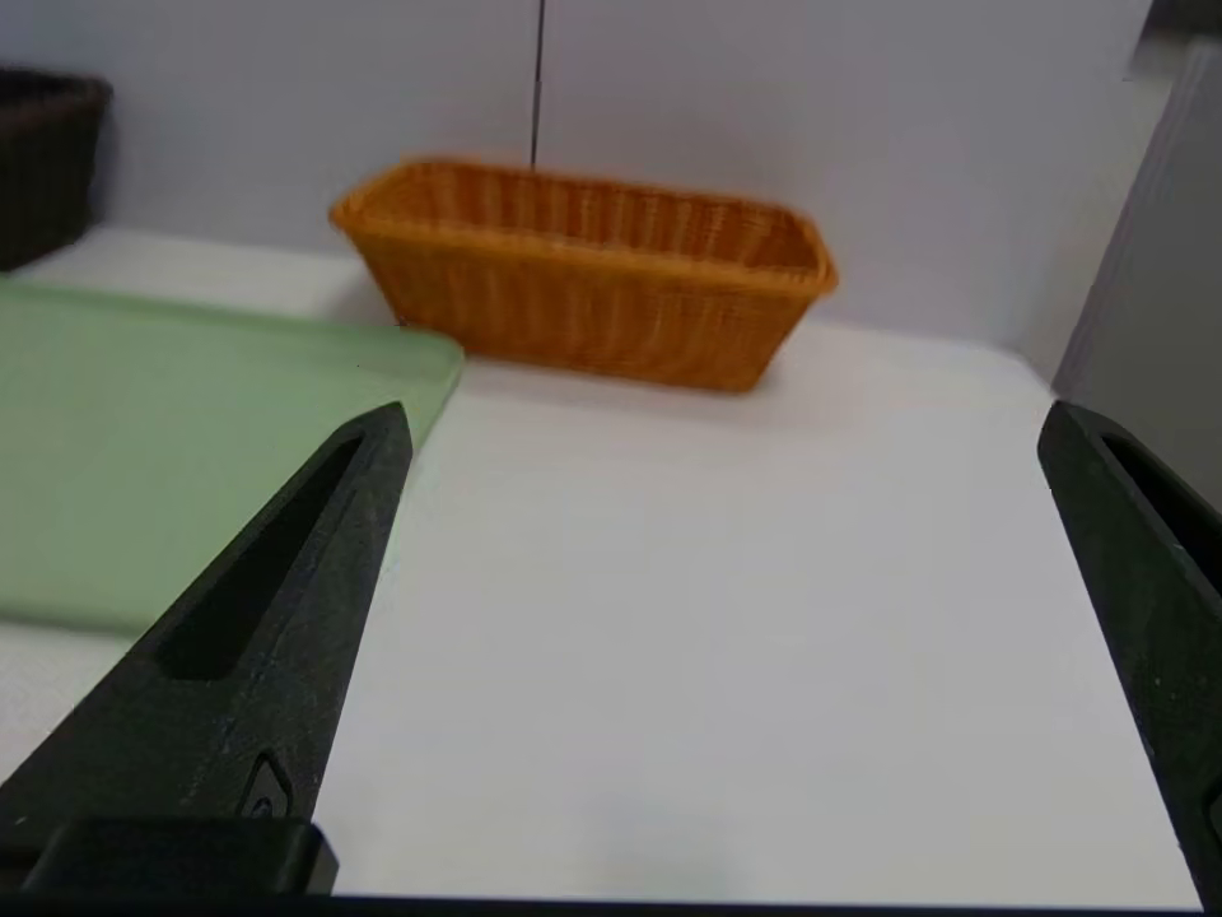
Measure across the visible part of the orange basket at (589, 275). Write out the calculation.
Physical size ≈ 25.3 cm
Edge pixels: (353, 241), (808, 306)
Apparent size = √((808 − 353)² + (306 − 241)²) = 460 px
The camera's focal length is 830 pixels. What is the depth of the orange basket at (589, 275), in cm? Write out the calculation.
Depth = focal length × physical size ÷ apparent size = 830 × 25.3 ÷ 460 = 45.6 cm
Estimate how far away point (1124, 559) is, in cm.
9.6
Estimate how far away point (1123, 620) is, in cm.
9.7
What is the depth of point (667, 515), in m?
0.385
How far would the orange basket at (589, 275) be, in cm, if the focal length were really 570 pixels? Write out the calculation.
Depth = focal length × physical size ÷ apparent size = 570 × 25.3 ÷ 460 = 31.4 cm
